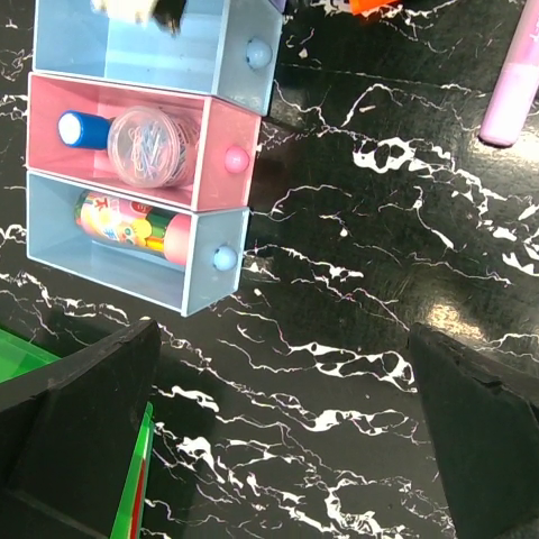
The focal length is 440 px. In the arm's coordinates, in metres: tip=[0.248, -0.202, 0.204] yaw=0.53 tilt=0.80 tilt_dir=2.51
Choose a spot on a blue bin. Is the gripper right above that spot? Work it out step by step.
Blue bin: at (224, 33)
Going straight down, the gripper lands at: (384, 265)
Gap right in the picture ~ -0.089 m
Gap up in the picture ~ 0.147 m
Picture right, in the arm's axes = (cos(yaw), sin(yaw)) = (cos(0.53), sin(0.53)) = (0.863, 0.506)
Picture up, in the arm's axes = (-sin(yaw), cos(yaw)) = (-0.506, 0.863)
Move = gap right * picture right + gap up * picture up = -0.089 * (0.863, 0.506) + 0.147 * (-0.506, 0.863) = (-0.151, 0.082) m
Goal = tip + move = (0.248, -0.202) + (-0.151, 0.082) = (0.097, -0.120) m
Length of the move = sqrt((-0.151)**2 + 0.082**2) = 0.172 m
Lined up (within 0.02 m)? 0.172 >= 0.02, so no
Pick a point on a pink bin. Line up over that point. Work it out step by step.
Pink bin: at (228, 128)
Going straight down, the gripper lands at: (384, 265)
Gap right in the picture ~ -0.103 m
Gap up in the picture ~ 0.097 m
Picture right, in the arm's axes = (cos(yaw), sin(yaw)) = (cos(0.53), sin(0.53)) = (0.863, 0.506)
Picture up, in the arm's axes = (-sin(yaw), cos(yaw)) = (-0.506, 0.863)
Move = gap right * picture right + gap up * picture up = -0.103 * (0.863, 0.506) + 0.097 * (-0.506, 0.863) = (-0.138, 0.032) m
Goal = tip + move = (0.248, -0.202) + (-0.138, 0.032) = (0.110, -0.170) m
Length of the move = sqrt((-0.138)**2 + 0.032**2) = 0.142 m
Lined up already (within 0.02 m)? 0.142 >= 0.02, so no
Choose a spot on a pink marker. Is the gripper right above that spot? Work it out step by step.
Pink marker: at (498, 117)
Going straight down, the gripper lands at: (384, 265)
Gap right in the picture ~ 0.069 m
Gap up in the picture ~ 0.098 m
Picture right, in the arm's axes = (cos(yaw), sin(yaw)) = (cos(0.53), sin(0.53)) = (0.863, 0.506)
Picture up, in the arm's axes = (-sin(yaw), cos(yaw)) = (-0.506, 0.863)
Move = gap right * picture right + gap up * picture up = 0.069 * (0.863, 0.506) + 0.098 * (-0.506, 0.863) = (0.010, 0.119) m
Goal = tip + move = (0.248, -0.202) + (0.010, 0.119) = (0.258, -0.083) m
Length of the move = sqrt(0.010**2 + 0.119**2) = 0.119 m
Lined up (within 0.02 m)? 0.119 >= 0.02, so no
